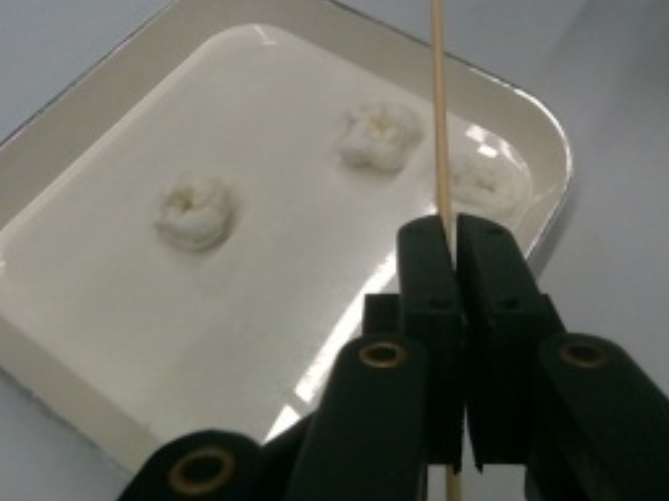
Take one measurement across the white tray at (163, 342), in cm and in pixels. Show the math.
True size ≈ 15.0 cm
Opposite edges: (47, 403), (357, 13)
Size in pixels = sqrt((357 - 47)^2 + (403 - 13)^2) = 498 px
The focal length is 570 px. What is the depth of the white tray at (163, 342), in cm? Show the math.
Depth = focal length * true size / size in pixels = 570 * 15.0 / 498 = 17.2 cm
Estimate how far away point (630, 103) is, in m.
0.202
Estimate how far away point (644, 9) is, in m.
0.224
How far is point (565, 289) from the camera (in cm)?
16.9
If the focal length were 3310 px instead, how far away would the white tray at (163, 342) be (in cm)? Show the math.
Depth = focal length * true size / size in pixels = 3310 * 15.0 / 498 = 99.7 cm
